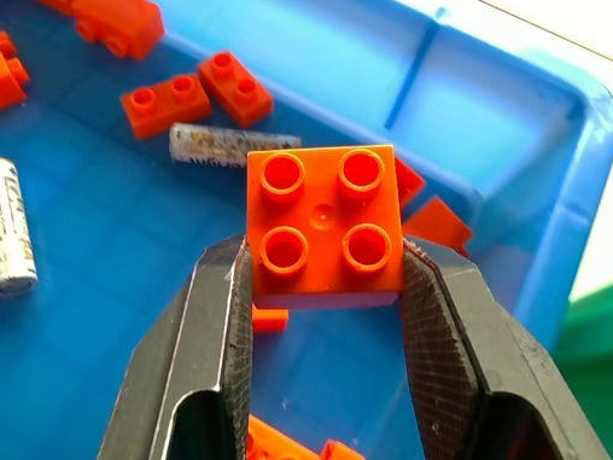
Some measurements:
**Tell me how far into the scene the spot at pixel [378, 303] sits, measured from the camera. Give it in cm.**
About 10.0 centimeters.

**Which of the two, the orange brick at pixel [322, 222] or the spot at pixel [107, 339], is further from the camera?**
The spot at pixel [107, 339].

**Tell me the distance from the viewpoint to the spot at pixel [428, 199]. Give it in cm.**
About 18.5 centimeters.

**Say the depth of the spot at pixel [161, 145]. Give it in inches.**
About 7.1 inches.

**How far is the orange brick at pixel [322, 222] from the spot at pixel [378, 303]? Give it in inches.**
About 0.8 inches.

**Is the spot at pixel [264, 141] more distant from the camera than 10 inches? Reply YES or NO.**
NO.

